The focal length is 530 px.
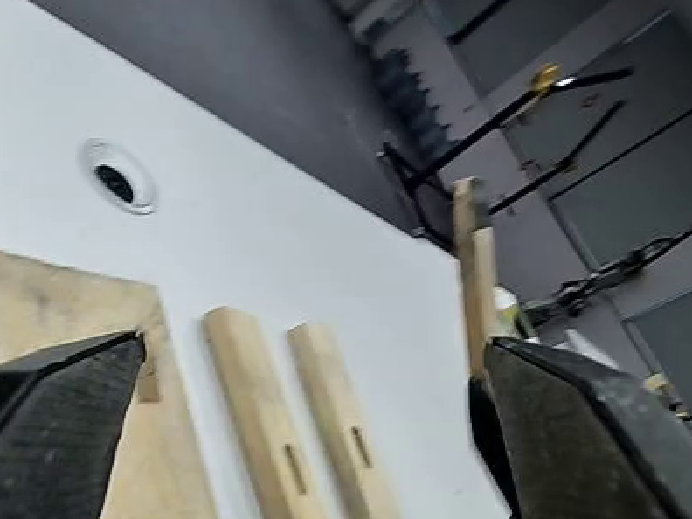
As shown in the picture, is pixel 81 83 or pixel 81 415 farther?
pixel 81 83

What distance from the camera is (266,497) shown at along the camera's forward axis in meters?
0.28

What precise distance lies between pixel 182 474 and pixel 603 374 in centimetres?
19.9

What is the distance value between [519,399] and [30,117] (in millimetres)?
334

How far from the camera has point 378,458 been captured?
37.5 cm

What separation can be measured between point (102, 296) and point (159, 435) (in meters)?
0.07

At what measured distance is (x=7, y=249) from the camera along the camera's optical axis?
250 millimetres

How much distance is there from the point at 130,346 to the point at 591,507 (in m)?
0.07

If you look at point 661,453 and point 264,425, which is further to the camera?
point 264,425

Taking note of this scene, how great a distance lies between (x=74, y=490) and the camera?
7.0 centimetres

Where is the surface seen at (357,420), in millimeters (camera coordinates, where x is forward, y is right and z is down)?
(383, 8, 120)

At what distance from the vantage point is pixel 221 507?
10.24 inches

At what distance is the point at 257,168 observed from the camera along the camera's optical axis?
53.2 cm

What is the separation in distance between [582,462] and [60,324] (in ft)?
0.70

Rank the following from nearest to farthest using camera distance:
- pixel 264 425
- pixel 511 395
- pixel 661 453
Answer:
pixel 661 453 → pixel 511 395 → pixel 264 425

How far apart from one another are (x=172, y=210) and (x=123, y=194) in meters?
0.04

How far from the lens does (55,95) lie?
0.35 metres

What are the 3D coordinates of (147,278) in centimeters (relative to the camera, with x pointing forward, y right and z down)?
(31.7, -12.0, 1.2)

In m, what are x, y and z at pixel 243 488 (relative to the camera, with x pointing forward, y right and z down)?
(0.281, -0.057, 0.128)

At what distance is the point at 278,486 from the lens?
28.0cm

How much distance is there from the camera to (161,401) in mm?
236

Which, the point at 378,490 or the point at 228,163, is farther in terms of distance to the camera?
the point at 228,163

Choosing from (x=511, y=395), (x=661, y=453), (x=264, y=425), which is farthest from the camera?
(x=264, y=425)
